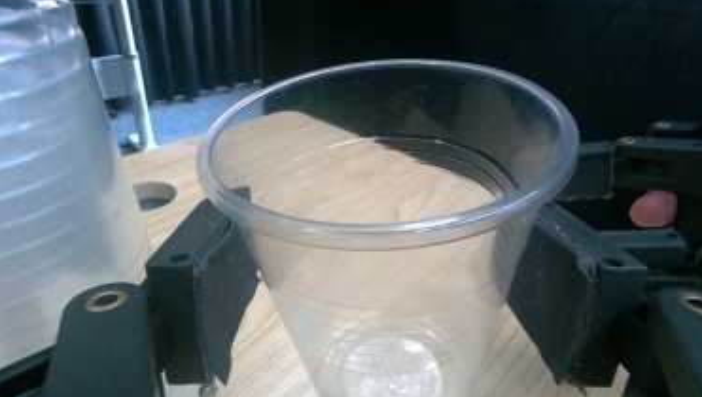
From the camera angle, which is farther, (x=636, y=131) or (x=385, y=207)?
(x=636, y=131)

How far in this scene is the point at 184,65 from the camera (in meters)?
2.16

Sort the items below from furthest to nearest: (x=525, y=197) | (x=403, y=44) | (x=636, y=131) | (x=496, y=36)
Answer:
(x=403, y=44) > (x=496, y=36) > (x=636, y=131) > (x=525, y=197)

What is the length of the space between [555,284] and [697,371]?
29 mm

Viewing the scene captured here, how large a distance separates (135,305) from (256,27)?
2.56m

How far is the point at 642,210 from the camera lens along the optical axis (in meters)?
0.18

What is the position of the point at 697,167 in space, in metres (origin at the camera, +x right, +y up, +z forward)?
(0.135, 0.012, 0.164)

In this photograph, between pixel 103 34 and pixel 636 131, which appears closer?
pixel 636 131

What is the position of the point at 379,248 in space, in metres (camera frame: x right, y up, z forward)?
(0.004, -0.007, 0.061)

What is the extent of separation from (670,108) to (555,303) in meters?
1.06

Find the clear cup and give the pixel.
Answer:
[390, 263]

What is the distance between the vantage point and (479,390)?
0.723 ft

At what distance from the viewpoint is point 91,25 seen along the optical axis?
172.7cm

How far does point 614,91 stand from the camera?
0.96 metres

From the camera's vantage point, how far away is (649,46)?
35.26 inches

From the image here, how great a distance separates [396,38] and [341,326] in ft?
4.45

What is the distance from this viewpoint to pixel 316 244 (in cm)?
6.2

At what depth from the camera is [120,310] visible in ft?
0.21
